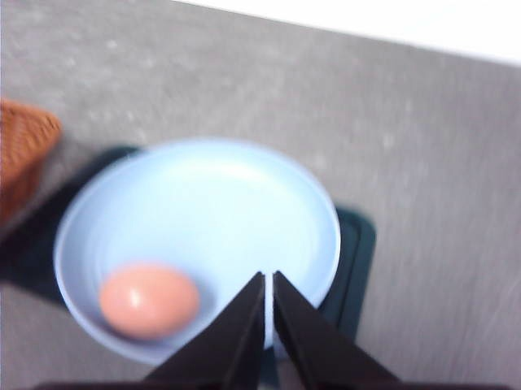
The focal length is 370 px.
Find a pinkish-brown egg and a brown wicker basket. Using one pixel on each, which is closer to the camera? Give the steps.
Pinkish-brown egg: pixel (149, 301), depth: about 21.5 cm
Brown wicker basket: pixel (29, 130), depth: about 29.9 cm
Depths: 21.5 < 29.9
Closer to the camera: pinkish-brown egg
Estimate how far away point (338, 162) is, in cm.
37.2
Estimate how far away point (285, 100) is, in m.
0.447
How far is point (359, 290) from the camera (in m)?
0.268
